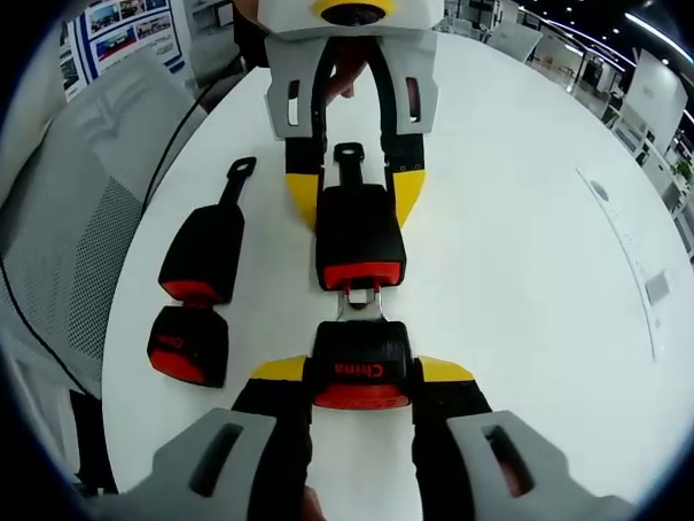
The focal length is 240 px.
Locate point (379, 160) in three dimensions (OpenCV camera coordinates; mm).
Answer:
(31, -97, 220)

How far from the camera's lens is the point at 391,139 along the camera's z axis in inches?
5.01

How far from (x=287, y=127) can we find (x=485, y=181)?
0.197m

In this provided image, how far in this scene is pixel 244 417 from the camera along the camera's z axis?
5.9cm

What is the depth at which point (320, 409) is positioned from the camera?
0.389 feet

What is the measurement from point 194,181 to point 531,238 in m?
0.348

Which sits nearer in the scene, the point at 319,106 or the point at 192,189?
the point at 319,106

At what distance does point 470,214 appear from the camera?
18.8 cm

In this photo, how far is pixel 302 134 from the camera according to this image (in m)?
0.123

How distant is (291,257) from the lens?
17.0 cm

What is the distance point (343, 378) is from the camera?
0.107 m

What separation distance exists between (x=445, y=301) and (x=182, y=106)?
45.4cm

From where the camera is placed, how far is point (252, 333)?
0.465 feet

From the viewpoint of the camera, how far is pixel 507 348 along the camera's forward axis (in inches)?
5.10

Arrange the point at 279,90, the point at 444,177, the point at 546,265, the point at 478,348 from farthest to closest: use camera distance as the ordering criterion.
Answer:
1. the point at 444,177
2. the point at 546,265
3. the point at 478,348
4. the point at 279,90

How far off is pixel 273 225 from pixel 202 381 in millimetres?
126

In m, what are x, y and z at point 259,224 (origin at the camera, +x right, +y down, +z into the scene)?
(-0.070, -0.029, 0.186)

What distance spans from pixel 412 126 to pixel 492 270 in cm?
11.8

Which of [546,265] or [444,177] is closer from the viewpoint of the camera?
[546,265]

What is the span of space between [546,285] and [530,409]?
0.332 ft

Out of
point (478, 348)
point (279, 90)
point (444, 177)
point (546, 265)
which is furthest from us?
point (444, 177)

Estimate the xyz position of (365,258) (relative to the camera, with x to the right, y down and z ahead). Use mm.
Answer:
(10, -1, 132)

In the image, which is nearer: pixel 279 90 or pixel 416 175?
pixel 279 90
